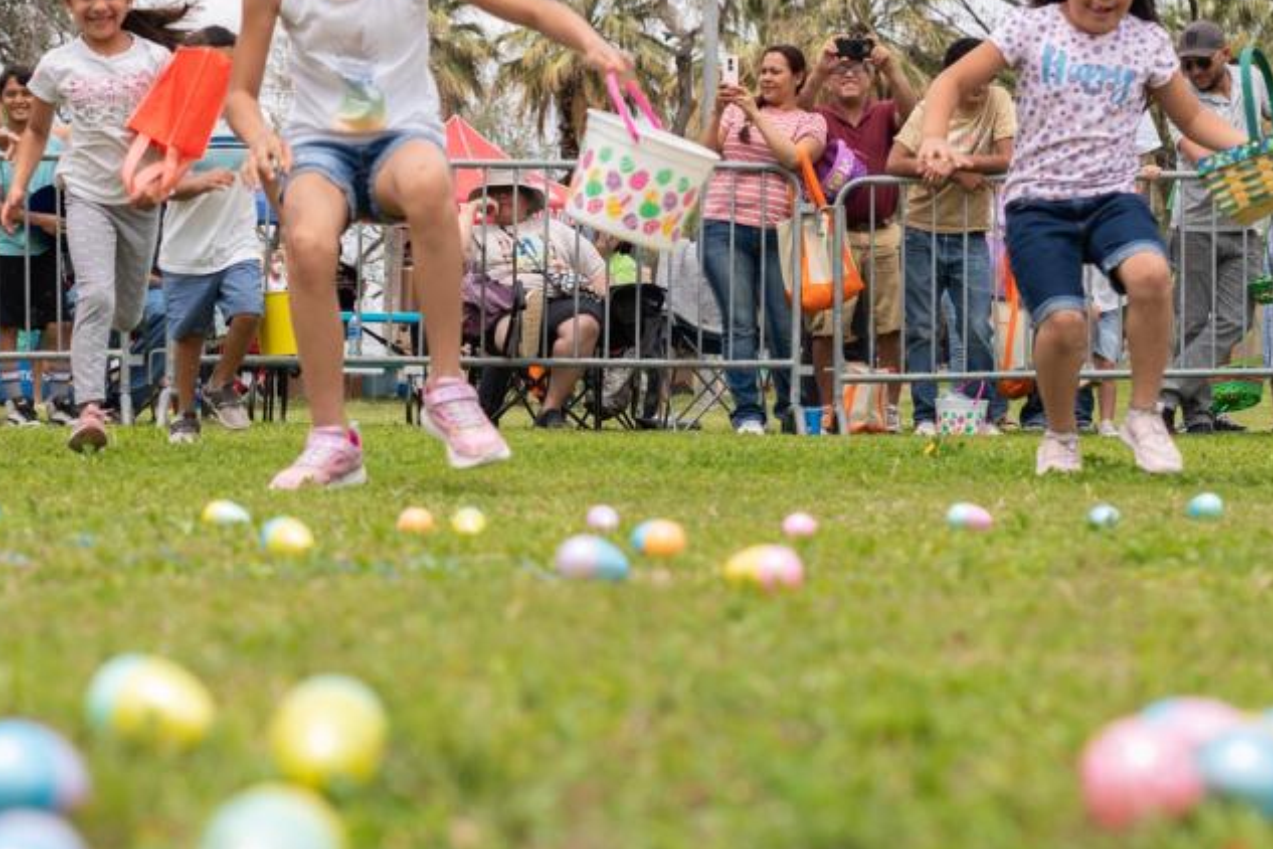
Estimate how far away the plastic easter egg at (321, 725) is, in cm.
248.2
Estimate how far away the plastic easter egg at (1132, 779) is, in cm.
235.4
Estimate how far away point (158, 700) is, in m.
2.676
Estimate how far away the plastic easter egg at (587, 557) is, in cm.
441.4
